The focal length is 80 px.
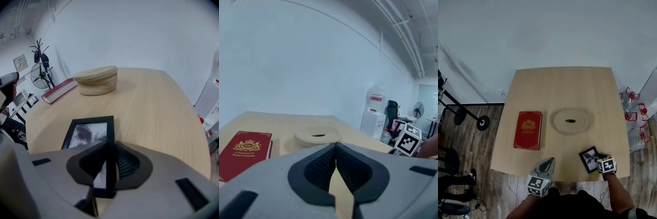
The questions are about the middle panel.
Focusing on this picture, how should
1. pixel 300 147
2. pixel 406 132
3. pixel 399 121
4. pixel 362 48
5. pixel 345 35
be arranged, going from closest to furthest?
pixel 406 132
pixel 300 147
pixel 345 35
pixel 362 48
pixel 399 121

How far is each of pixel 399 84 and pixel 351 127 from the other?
7.744ft

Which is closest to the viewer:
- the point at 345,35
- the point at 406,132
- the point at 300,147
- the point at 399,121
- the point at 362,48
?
the point at 406,132

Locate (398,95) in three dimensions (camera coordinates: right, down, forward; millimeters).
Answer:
(2019, -372, 1950)

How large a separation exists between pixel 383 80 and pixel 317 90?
144.1 cm

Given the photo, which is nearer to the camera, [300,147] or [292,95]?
[300,147]

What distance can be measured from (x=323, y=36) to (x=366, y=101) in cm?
117.0

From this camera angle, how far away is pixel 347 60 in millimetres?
1017

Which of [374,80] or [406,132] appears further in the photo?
[374,80]

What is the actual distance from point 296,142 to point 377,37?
219.7 centimetres

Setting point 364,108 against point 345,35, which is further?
point 364,108

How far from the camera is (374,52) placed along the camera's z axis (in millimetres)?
1229

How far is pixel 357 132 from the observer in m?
0.635

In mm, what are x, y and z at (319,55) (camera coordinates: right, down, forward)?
(-104, -613, 849)

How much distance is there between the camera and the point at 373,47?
1.197 m

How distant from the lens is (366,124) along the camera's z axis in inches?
50.51

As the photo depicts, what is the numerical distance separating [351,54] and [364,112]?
93.5 cm

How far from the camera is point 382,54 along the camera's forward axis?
1.343m

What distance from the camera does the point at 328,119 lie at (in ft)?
2.900

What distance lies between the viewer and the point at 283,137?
42.3cm

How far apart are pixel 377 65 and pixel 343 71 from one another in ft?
2.902

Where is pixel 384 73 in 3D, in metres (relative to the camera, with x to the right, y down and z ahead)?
(1.195, -0.744, 1.466)

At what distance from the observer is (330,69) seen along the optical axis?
944 millimetres
